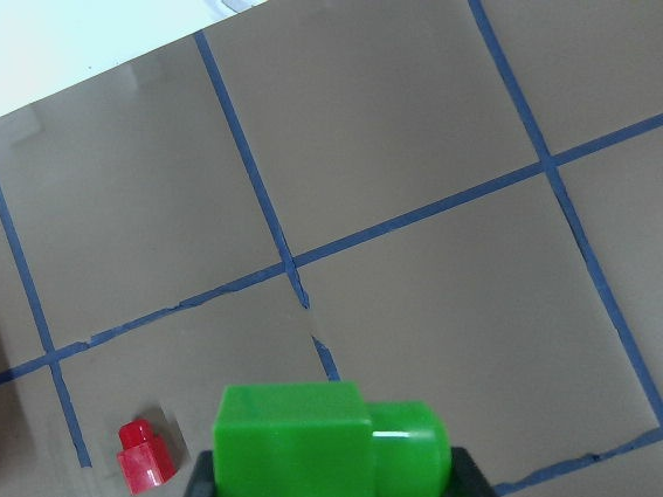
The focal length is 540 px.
Query: the red block, width
Measure in metres. Number only.
Result: 0.039
Query: How long is the red block at its longest point? Measure in metres. Number only.
Result: 0.056
Query: What's the camera depth reading for the red block? Measure in metres. Number only.
Result: 0.455
